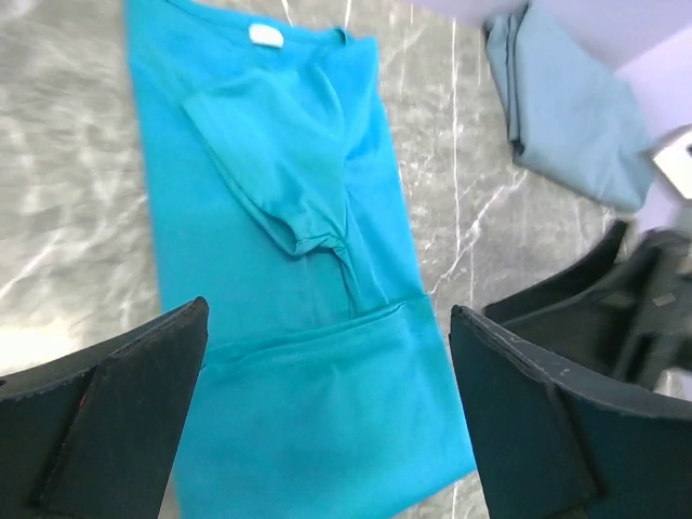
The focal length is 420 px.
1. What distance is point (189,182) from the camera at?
around 0.301 meters
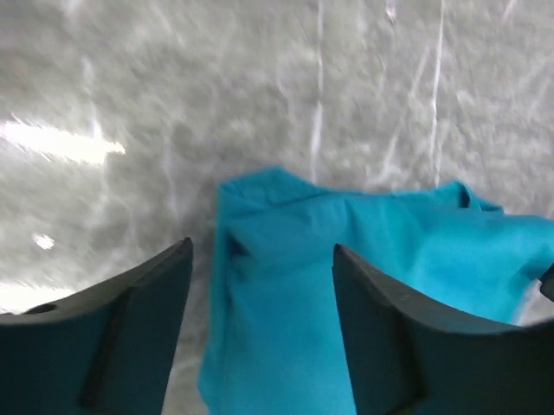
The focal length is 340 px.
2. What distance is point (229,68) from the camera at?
around 0.192 meters
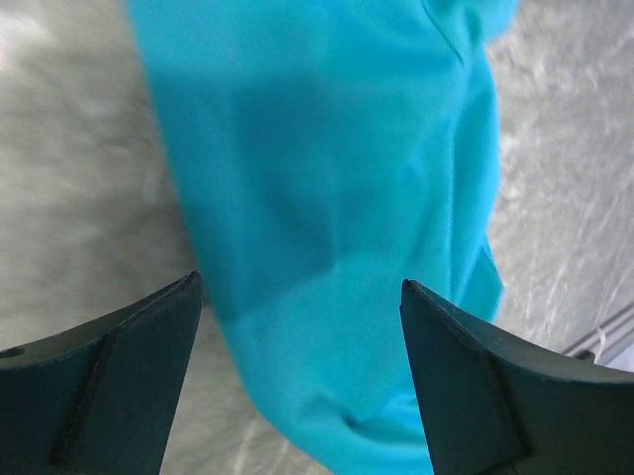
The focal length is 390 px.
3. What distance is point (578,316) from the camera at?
around 0.426 meters
